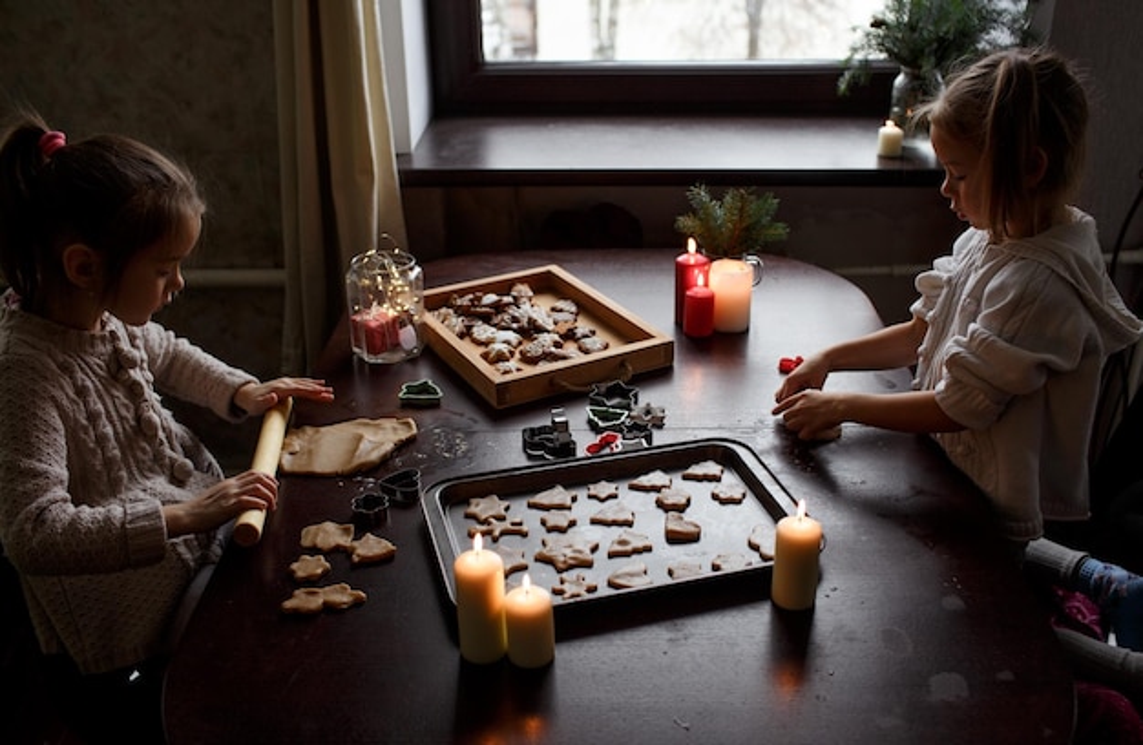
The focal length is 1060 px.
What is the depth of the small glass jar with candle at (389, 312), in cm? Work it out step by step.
Edges: (384, 248), (383, 363)
Actual span ≈ 20.2 cm
Span in the image = √((384 - 383)² + (363 - 248)²) = 115 px
Distance from the camera = focal length · actual span / span in the image = 1060 · 20.2 / 115 = 186.2 cm
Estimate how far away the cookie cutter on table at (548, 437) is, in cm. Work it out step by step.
Edges: (521, 441), (575, 442)
Actual span ≈ 7.8 cm
Span in the image = √((575 - 521)² + (442 - 441)²) = 54 px
Distance from the camera = focal length · actual span / span in the image = 1060 · 7.8 / 54 = 153.1 cm
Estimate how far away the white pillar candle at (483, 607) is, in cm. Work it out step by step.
Edges: (476, 534), (484, 665)
Actual span ≈ 14.0 cm
Span in the image = √((484 - 476)² + (665 - 534)²) = 131 px
Distance from the camera = focal length · actual span / span in the image = 1060 · 14.0 / 131 = 113.3 cm
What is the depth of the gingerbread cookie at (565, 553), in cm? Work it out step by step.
Edges: (534, 554), (593, 554)
Actual span ≈ 7.4 cm
Span in the image = 593 - 534 = 59 px
Distance from the camera = focal length · actual span / span in the image = 1060 · 7.4 / 59 = 132.9 cm
